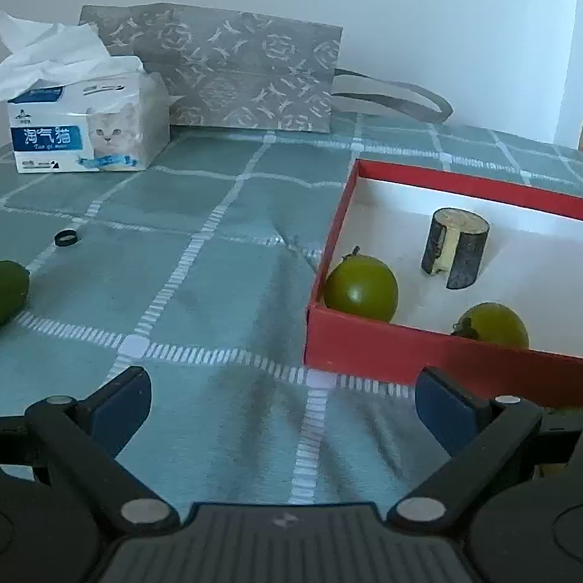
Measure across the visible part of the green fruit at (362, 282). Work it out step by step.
Actual size ≈ 3.2 cm
Edge pixels: (329, 274), (397, 291)
Apparent size = √((397 - 329)² + (291 - 274)²) = 70 px
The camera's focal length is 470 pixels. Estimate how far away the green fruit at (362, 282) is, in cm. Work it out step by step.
Distance from the camera = focal length × actual size / apparent size = 470 × 3.2 / 70 = 21.5 cm
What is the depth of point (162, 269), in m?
0.266
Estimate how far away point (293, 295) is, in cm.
25.0
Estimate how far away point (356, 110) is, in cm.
60.0
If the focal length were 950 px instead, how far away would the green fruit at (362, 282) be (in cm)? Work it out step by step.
Distance from the camera = focal length × actual size / apparent size = 950 × 3.2 / 70 = 43.4 cm
